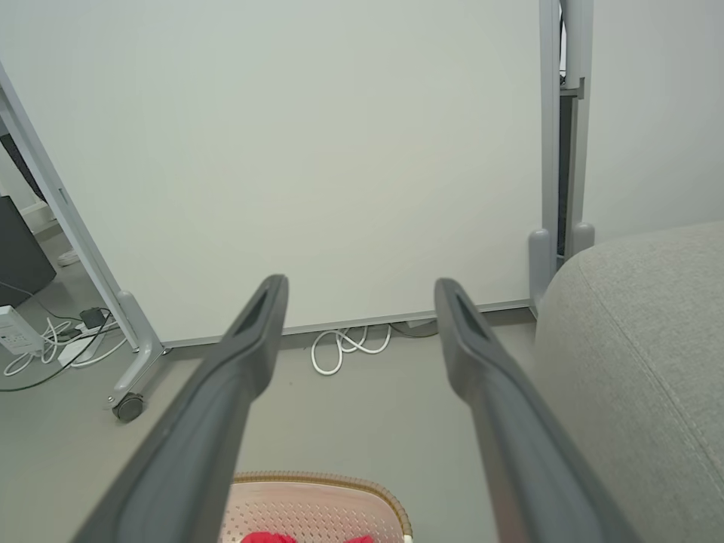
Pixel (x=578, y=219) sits 70.3 cm from the camera.
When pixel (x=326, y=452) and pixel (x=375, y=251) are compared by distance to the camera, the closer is pixel (x=326, y=452).
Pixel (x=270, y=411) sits 78.3 cm from the camera.
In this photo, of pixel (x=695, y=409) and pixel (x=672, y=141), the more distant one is pixel (x=672, y=141).
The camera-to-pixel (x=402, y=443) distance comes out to 65.4 cm.
